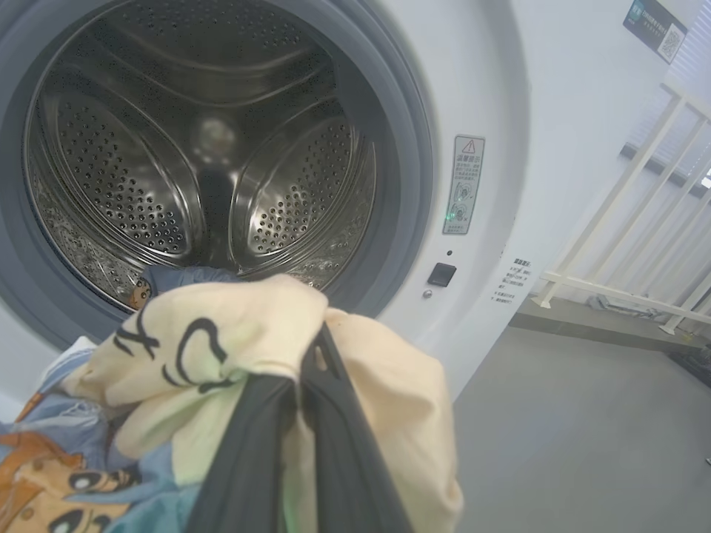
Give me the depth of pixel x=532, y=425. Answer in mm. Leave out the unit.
959
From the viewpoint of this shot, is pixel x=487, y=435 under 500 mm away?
no
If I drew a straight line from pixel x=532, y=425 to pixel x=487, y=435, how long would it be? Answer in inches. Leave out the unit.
6.9
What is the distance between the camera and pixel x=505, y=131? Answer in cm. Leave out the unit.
27.8
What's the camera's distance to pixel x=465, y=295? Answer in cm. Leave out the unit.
34.8
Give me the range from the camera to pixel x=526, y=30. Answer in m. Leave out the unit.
0.232
